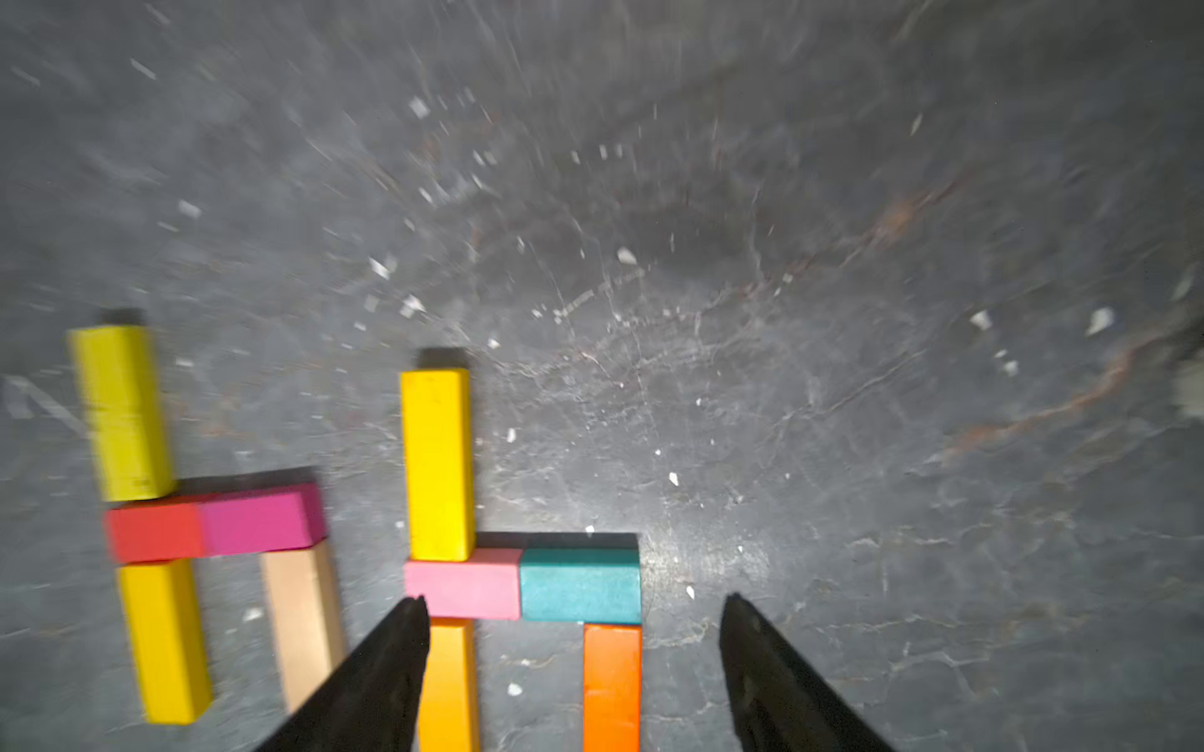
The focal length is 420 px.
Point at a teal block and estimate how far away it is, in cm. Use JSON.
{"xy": [574, 583], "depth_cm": 20.1}
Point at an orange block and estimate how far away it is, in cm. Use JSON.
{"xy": [612, 640], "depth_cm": 20.6}
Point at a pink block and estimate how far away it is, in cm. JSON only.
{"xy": [470, 588], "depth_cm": 20.6}
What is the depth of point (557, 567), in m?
0.201
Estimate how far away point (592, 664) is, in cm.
20.9
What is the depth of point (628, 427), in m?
0.202
